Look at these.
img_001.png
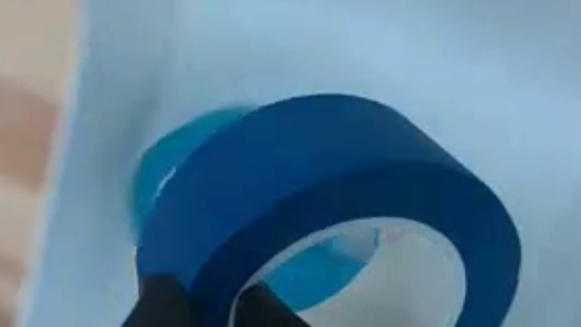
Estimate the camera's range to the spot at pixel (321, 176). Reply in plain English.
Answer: Roughly 4.1 inches.
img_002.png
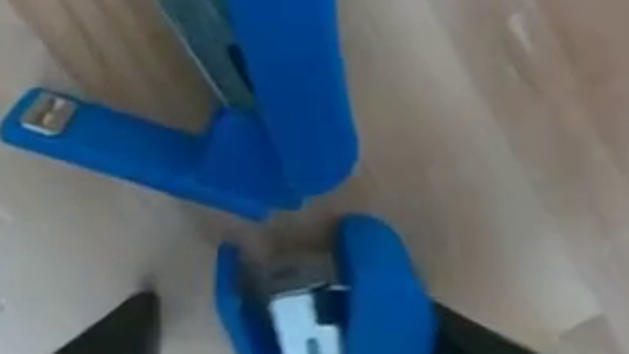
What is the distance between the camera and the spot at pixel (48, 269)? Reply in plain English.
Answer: 3.9 inches, roughly.
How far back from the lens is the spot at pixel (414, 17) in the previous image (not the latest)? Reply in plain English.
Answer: Maybe 7.9 inches.
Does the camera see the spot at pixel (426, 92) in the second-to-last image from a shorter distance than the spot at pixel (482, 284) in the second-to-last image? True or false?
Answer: False.
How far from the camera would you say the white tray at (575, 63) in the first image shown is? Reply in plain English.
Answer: 7.7 inches.
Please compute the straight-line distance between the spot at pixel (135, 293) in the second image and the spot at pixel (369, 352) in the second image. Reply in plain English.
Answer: They're about 1.4 inches apart.
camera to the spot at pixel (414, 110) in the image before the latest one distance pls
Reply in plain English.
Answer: It's 8.2 inches away.
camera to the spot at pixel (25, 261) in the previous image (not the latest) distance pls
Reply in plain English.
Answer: I'd estimate 10.4 inches.
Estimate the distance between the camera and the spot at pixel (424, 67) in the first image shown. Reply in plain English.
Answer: Roughly 8.0 inches from the viewpoint.
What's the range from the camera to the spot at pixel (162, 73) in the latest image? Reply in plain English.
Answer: I'd estimate 3.5 inches.
